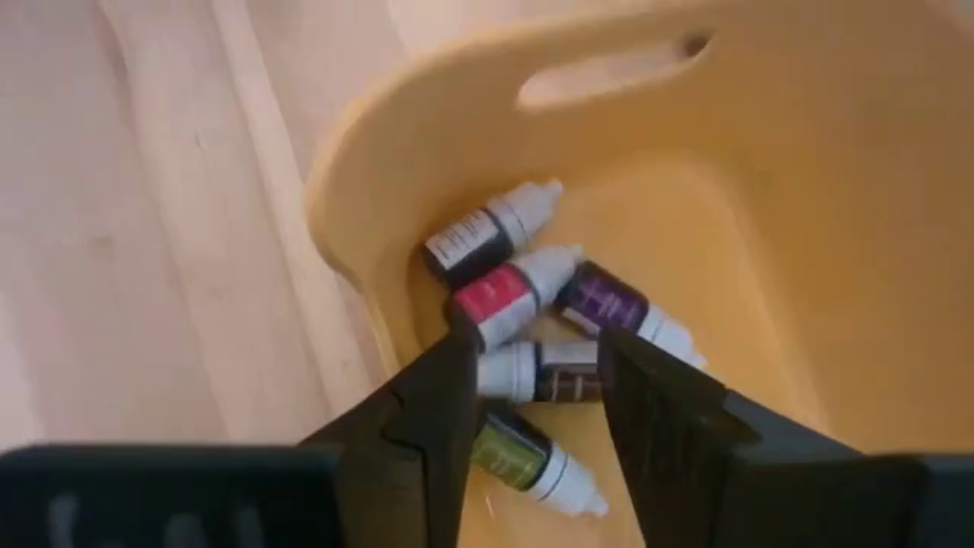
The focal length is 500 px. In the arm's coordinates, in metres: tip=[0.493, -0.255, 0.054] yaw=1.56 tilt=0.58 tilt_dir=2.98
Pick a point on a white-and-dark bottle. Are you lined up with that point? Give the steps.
White-and-dark bottle: pixel (531, 370)
Spot straight below the gripper: (510, 362)
Gap right in the image ≈ 0.007 m
Gap up in the image ≈ -0.002 m
Image right, in the arm's axes = (cos(yaw), sin(yaw)) = (cos(1.56), sin(1.56)) = (0.011, 1.000)
Image up, in the arm's axes = (-sin(yaw), cos(yaw)) = (-1.000, 0.011)
Move = gap right × image right + gap up × image up = 0.007 × (0.011, 1.000) + (-0.002) × (-1.000, 0.011) = (0.002, 0.007) m
New position = tip + move = (0.493, -0.255) + (0.002, 0.007) = (0.495, -0.248) m
Distance to move = √(0.002² + 0.007²) = 0.007 m
Lined up (within 0.02 m)? 0.007 < 0.02, so yes
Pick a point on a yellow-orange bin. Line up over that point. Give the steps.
Yellow-orange bin: pixel (792, 229)
Spot straight below the gripper: (510, 362)
Gap right in the image ≈ 0.090 m
Gap up in the image ≈ 0.042 m
Image right, in the arm's axes = (cos(yaw), sin(yaw)) = (cos(1.56), sin(1.56)) = (0.011, 1.000)
Image up, in the arm's axes = (-sin(yaw), cos(yaw)) = (-1.000, 0.011)
Move = gap right × image right + gap up × image up = 0.090 × (0.011, 1.000) + 0.042 × (-1.000, 0.011) = (-0.041, 0.090) m
New position = tip + move = (0.493, -0.255) + (-0.041, 0.090) = (0.452, -0.165) m
Distance to move = √((-0.041)² + 0.090²) = 0.099 m
Lined up before moving (within 0.02 m)? 0.099 ≥ 0.02, so no
